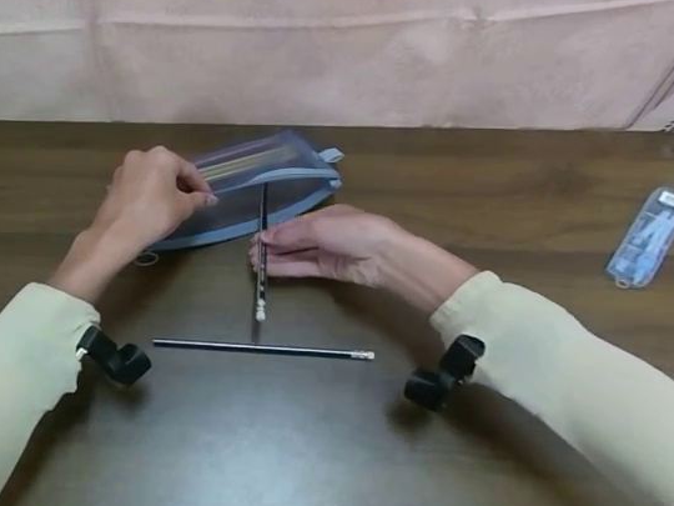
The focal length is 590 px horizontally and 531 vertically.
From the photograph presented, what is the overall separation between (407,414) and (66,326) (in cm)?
28.4

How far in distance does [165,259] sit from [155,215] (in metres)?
0.141

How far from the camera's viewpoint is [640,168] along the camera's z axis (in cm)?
70.3

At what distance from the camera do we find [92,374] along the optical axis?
483mm

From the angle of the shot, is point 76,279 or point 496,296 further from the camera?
point 496,296

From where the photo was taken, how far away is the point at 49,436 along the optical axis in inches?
17.61

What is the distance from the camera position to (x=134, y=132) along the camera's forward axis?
66.2 centimetres

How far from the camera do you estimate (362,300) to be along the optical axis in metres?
0.562

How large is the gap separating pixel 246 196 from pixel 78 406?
0.274 meters

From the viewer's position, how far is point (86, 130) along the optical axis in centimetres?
64.9

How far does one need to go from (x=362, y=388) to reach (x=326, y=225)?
0.504ft

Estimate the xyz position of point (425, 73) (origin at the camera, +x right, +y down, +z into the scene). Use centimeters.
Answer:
(8.3, -19.4, 61.1)

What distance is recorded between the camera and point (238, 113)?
0.651m

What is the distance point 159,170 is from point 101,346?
160 millimetres

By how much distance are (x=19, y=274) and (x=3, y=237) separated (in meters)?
0.052

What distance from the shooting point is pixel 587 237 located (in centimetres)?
63.7

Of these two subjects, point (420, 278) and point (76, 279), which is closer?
point (76, 279)

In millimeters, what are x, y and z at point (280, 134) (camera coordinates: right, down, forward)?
(-60, -142, 644)

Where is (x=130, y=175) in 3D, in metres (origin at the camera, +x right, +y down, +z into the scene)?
(-0.161, -0.068, 0.447)

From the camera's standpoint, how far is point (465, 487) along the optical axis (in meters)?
0.488
